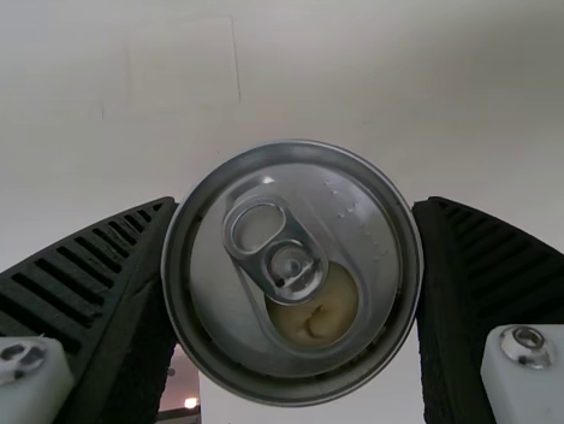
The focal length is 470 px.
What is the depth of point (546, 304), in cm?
8.3
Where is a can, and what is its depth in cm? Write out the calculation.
Position in the image: (294, 260)
Edge pixels: (269, 404), (312, 142)
Apparent span = √((312 − 269)² + (404 − 142)²) = 266 px
Physical span ≈ 5.8 cm
Distance from the camera = focal length × physical span ÷ apparent span = 470 × 5.8 ÷ 266 = 10.2 cm
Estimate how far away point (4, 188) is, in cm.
25.3
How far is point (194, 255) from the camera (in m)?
0.105
